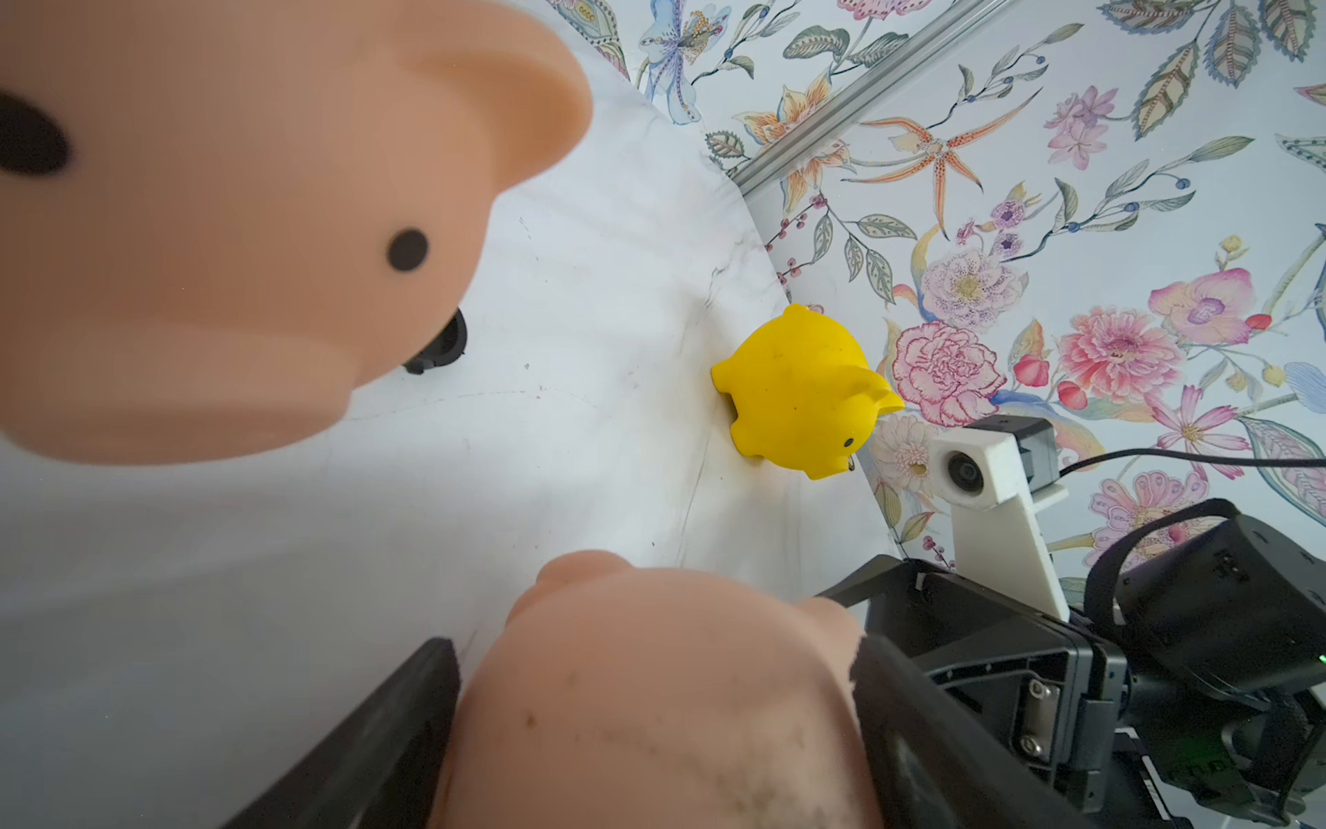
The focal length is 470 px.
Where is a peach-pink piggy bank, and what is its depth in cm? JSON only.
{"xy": [646, 752], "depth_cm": 6.8}
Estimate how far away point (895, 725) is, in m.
0.08
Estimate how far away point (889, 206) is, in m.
0.72
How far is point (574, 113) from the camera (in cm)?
7.8
